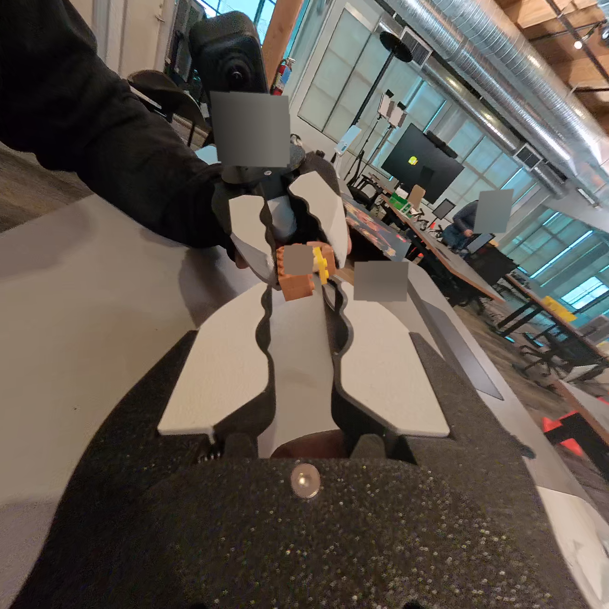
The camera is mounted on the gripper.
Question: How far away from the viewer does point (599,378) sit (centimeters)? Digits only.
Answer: 451

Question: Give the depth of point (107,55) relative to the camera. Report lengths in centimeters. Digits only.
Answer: 228

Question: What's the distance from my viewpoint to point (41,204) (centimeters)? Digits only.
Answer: 126

